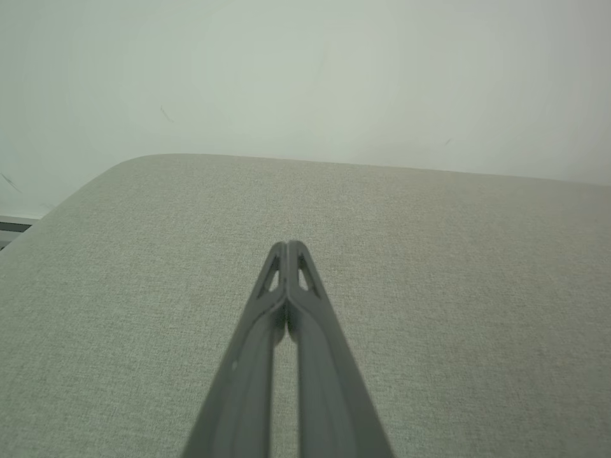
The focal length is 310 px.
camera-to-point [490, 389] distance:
0.211 m
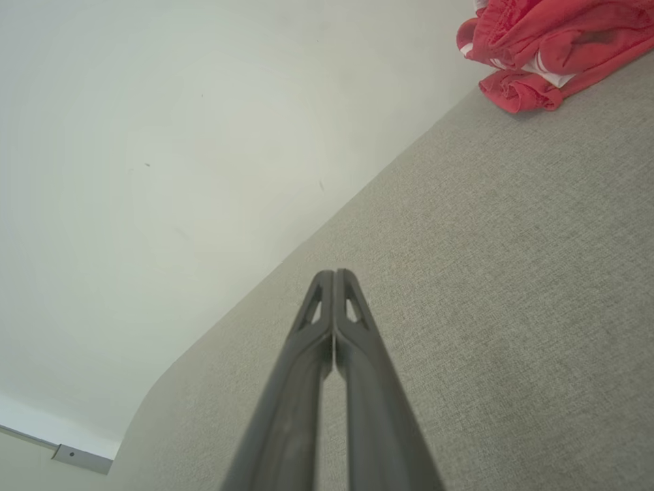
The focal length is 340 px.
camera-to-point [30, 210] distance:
0.675 m
